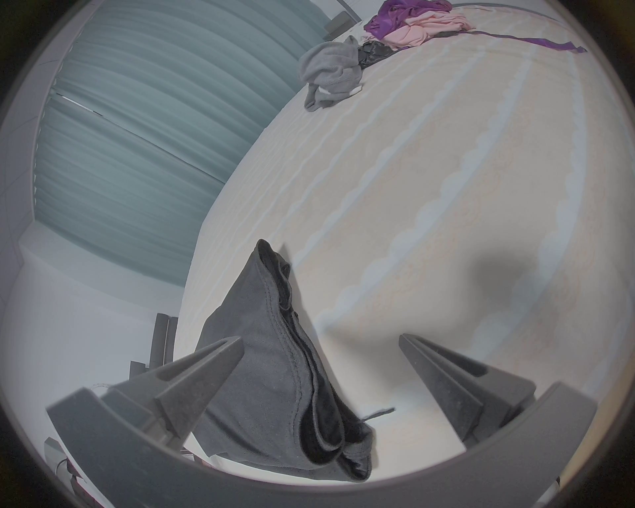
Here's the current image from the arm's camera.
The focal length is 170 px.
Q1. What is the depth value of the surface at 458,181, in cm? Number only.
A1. 9.2

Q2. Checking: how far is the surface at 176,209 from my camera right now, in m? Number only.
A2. 1.345

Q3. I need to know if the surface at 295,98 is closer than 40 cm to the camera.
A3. no

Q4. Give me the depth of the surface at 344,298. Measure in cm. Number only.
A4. 12.5

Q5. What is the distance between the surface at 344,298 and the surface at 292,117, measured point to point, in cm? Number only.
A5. 65.5

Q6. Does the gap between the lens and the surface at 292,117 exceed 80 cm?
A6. no

